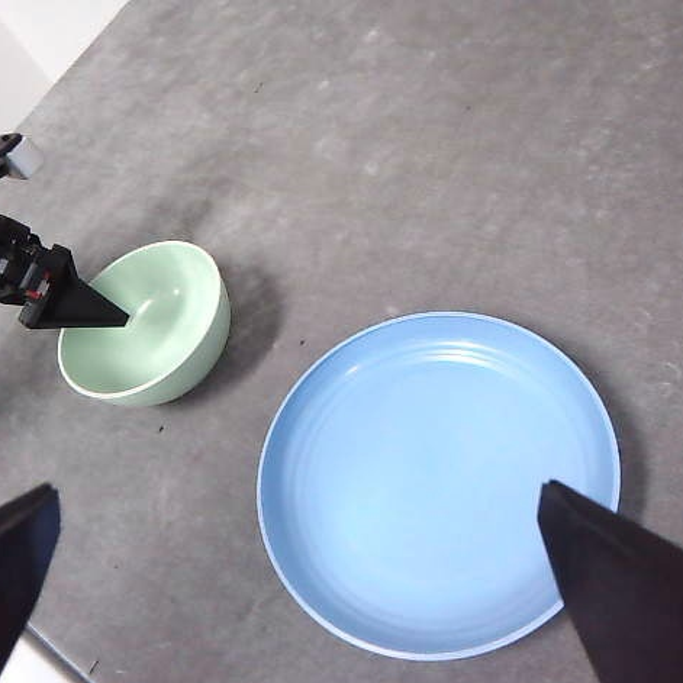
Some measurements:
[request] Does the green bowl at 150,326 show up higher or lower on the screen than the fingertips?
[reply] higher
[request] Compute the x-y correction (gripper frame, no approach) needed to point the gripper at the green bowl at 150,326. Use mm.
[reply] left: 121 millimeters, then down: 105 millimeters
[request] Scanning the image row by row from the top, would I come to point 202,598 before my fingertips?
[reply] no
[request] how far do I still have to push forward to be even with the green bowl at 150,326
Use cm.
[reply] about 39.6 centimeters
